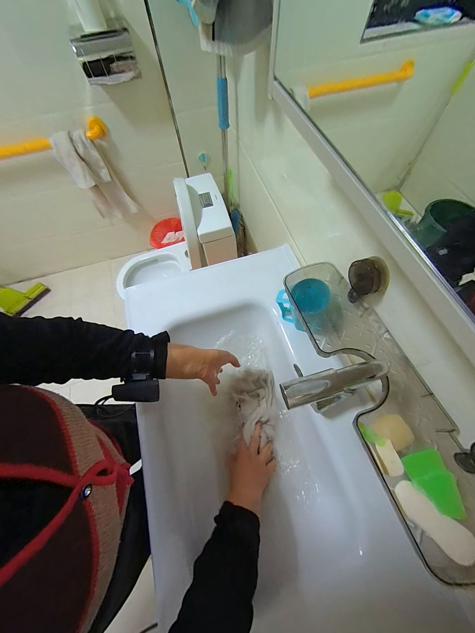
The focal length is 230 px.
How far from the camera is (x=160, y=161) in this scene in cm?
126.3

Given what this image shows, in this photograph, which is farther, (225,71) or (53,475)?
(225,71)

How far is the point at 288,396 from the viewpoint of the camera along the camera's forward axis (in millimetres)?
250

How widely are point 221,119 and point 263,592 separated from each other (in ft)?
4.15

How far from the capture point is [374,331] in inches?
15.18

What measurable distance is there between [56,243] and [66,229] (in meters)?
0.18

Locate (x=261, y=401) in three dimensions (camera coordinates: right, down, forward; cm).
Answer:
(6.3, 22.1, 58.6)

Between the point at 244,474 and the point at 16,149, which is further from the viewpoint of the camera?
the point at 16,149

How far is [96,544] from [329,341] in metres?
0.38

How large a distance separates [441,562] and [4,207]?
6.897 feet

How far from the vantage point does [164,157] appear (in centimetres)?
126.5

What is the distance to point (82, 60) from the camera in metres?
0.86

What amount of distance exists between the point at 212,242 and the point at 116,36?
0.77 meters

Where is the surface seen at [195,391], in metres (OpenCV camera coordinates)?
(-0.109, 0.196, 0.588)

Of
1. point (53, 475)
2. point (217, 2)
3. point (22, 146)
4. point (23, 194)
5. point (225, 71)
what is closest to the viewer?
point (53, 475)

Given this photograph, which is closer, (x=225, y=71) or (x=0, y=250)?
(x=225, y=71)

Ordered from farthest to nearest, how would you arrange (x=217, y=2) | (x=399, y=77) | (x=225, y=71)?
(x=399, y=77), (x=225, y=71), (x=217, y=2)

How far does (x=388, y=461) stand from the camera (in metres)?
0.30

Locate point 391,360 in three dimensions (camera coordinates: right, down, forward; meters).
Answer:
(0.246, 0.071, 0.361)

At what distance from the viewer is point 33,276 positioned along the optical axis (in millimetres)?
1742

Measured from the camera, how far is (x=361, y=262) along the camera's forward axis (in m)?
0.35

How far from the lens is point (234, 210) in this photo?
118.2 cm

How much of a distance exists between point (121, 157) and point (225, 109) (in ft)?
2.36
